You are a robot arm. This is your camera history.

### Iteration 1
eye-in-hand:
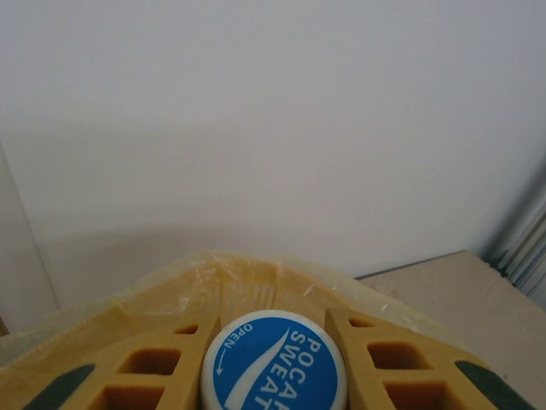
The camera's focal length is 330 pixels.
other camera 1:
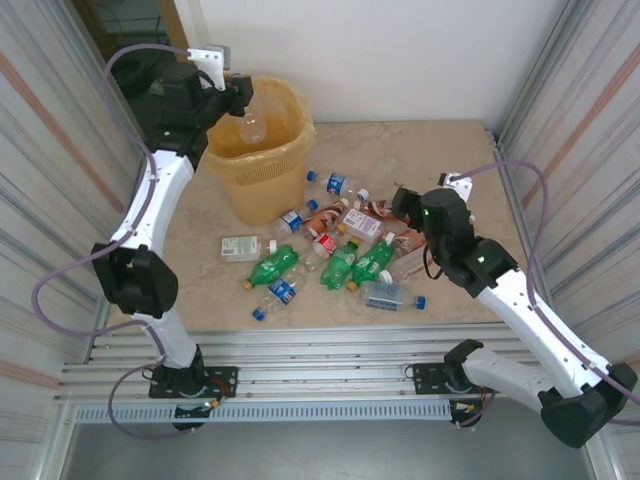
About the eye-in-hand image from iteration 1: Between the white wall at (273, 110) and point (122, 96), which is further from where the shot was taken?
white wall at (273, 110)

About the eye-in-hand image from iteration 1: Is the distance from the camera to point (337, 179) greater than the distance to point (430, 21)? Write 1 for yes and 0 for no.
1


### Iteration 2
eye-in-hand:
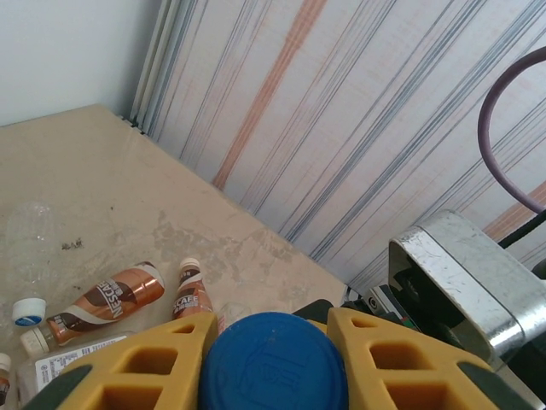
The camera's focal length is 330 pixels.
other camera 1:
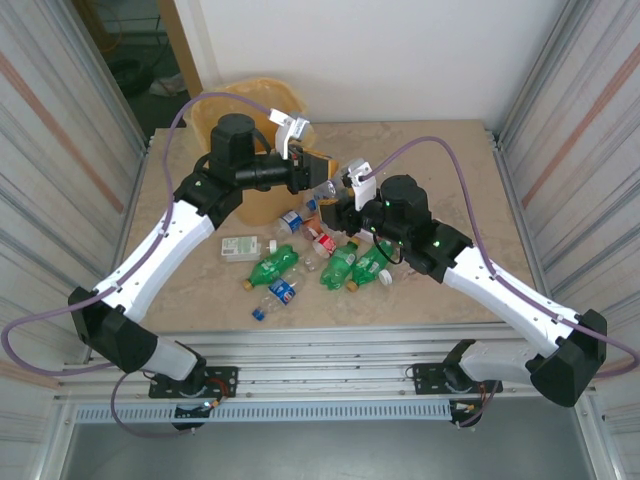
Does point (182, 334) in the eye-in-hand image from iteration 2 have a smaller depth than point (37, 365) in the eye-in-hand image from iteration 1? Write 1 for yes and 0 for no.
1

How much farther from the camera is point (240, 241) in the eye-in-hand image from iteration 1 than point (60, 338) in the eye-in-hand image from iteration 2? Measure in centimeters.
12.9

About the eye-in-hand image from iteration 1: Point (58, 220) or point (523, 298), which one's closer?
point (58, 220)

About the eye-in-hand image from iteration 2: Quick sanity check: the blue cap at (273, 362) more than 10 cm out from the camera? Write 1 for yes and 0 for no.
0

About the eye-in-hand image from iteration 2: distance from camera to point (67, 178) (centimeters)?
57.8

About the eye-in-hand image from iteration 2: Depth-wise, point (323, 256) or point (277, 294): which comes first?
point (277, 294)

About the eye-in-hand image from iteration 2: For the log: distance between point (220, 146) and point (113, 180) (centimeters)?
25.5

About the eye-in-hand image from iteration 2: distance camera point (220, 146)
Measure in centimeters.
78.3

